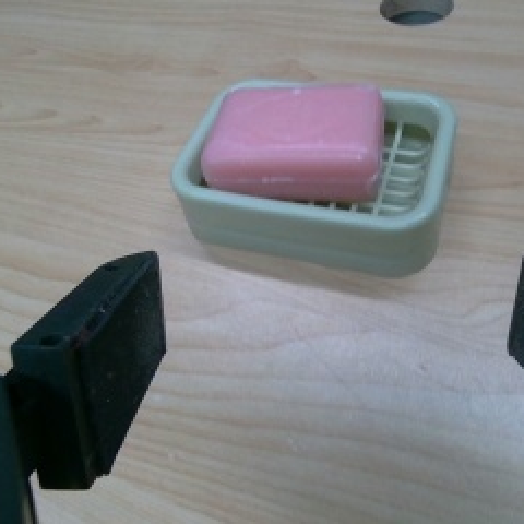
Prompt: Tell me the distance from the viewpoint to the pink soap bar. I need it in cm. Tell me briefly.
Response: Somewhere near 20.0 cm.

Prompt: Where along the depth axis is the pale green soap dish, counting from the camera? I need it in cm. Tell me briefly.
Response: It's about 19.0 cm away.

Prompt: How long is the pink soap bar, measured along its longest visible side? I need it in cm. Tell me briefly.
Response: Looks like 7.5 cm.

